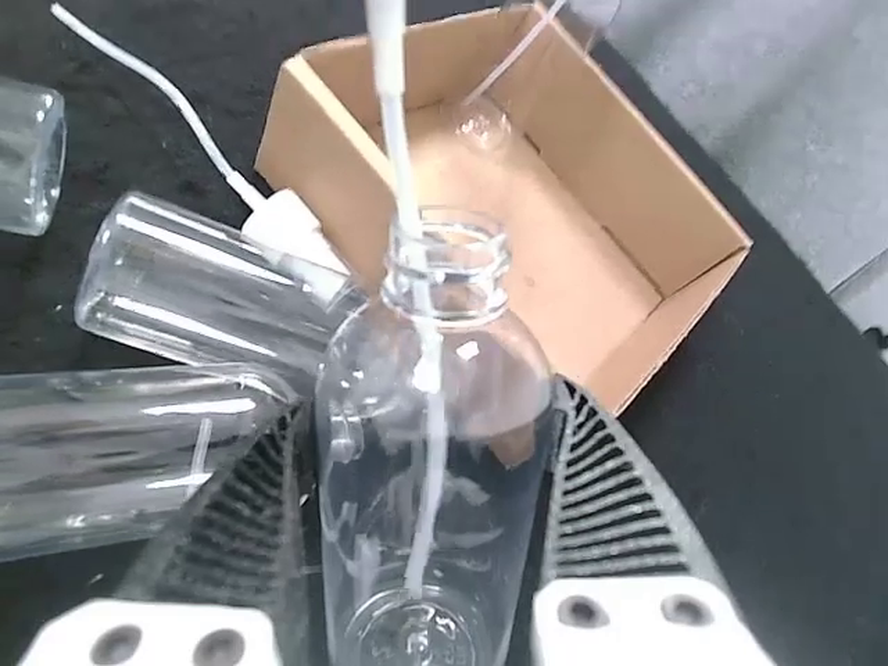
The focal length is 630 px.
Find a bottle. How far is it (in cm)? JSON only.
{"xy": [383, 458], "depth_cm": 11.6}
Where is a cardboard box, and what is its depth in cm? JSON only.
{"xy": [625, 246], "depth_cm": 32.7}
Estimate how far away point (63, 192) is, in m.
0.209
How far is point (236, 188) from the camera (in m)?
0.231
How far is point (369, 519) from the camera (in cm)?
12.4
